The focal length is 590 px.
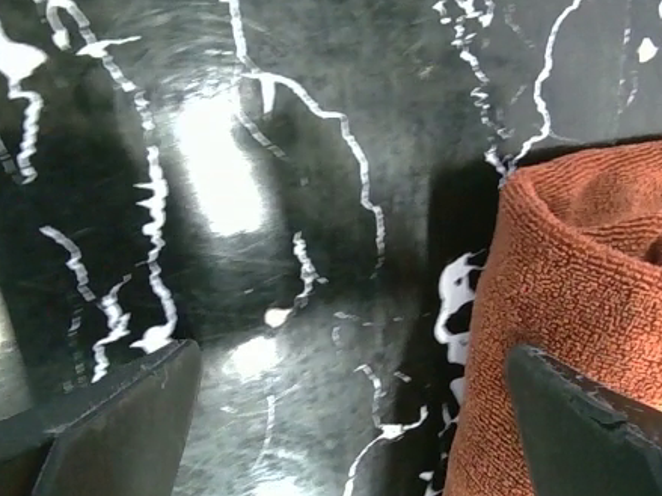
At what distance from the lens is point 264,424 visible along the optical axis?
0.547 ft

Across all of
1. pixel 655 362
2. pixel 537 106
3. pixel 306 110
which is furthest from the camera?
pixel 537 106

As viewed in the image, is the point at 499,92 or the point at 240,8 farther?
the point at 499,92

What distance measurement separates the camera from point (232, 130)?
14.2 cm

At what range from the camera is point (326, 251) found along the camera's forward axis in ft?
0.52

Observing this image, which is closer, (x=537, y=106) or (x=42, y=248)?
(x=42, y=248)

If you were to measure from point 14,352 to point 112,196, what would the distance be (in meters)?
0.04

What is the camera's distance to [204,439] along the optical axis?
16.1cm

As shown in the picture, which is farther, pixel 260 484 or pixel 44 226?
pixel 260 484

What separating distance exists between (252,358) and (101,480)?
6.6 centimetres

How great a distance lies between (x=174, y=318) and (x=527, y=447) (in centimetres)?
9.1

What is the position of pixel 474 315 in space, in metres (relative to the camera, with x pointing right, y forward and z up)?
(0.039, 0.157, -0.018)

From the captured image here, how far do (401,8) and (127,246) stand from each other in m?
0.09

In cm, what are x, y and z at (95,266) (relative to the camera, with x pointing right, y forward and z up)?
(-5.5, 13.9, -0.4)

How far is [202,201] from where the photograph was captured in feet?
0.47

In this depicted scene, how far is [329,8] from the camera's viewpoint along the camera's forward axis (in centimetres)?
14.2

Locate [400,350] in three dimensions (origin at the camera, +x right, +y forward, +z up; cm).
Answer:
(2.1, 17.6, -3.1)

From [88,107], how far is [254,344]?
0.231 ft

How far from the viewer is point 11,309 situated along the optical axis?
13.5 cm

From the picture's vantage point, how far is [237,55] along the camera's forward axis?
13.8 centimetres

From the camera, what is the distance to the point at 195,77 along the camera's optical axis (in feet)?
0.45

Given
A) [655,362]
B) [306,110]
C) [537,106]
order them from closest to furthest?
[655,362] → [306,110] → [537,106]

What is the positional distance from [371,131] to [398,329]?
0.192ft
